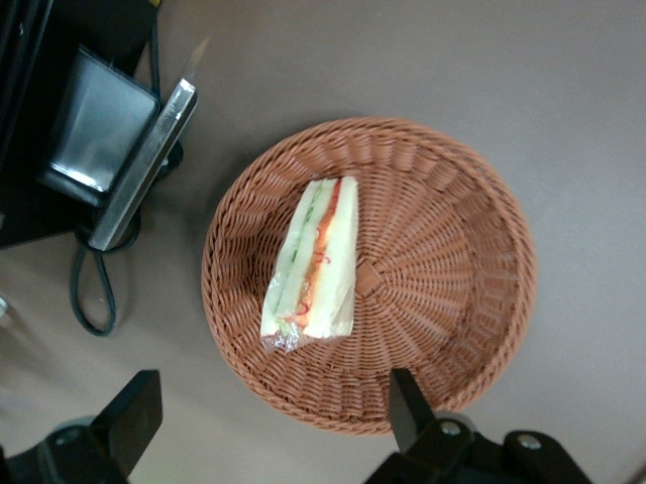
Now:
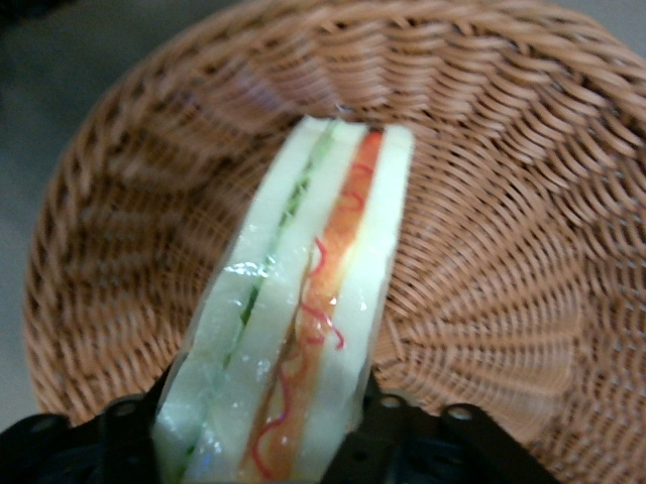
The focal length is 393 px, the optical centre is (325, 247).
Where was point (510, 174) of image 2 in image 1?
[401, 178]
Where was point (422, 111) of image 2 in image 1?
[351, 163]
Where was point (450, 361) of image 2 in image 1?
[405, 275]
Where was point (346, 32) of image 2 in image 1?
[306, 150]
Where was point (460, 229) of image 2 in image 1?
[387, 211]
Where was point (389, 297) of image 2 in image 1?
[365, 253]
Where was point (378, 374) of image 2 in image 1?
[373, 294]
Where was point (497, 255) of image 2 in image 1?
[408, 217]
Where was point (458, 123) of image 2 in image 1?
[370, 163]
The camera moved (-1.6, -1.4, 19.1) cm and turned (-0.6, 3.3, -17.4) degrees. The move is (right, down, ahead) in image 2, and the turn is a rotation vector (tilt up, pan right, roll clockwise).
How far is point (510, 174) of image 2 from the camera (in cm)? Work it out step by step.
Same point in image 1: (401, 178)
Lens distortion: small
Without the rotation = (401, 178) rotated by (0.6, -3.3, 17.4) degrees = (396, 197)
Disparity in x = 396 - 510 = -114 px
Pixels from centre = 396 - 325 = 71 px
Depth = (focal length * move right - pixels from centre * move ahead) / disparity = (393 * (-1.6) - 71 * 19.1) / (-114) = (-628.8 - 1356.1) / (-114) = -1984.9 / (-114) = 17.4 cm
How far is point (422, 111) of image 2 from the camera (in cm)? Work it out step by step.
Same point in image 1: (351, 163)
Lens distortion: small
Without the rotation = (351, 163) rotated by (0.6, -3.3, 17.4) degrees = (353, 167)
Disparity in x = 353 - 422 = -69 px
Pixels from centre = 353 - 325 = 28 px
Depth = (focal length * move right - pixels from centre * move ahead) / disparity = (393 * (-1.6) - 28 * 19.1) / (-69) = (-628.8 - 534.8) / (-69) = -1163.6 / (-69) = 16.9 cm
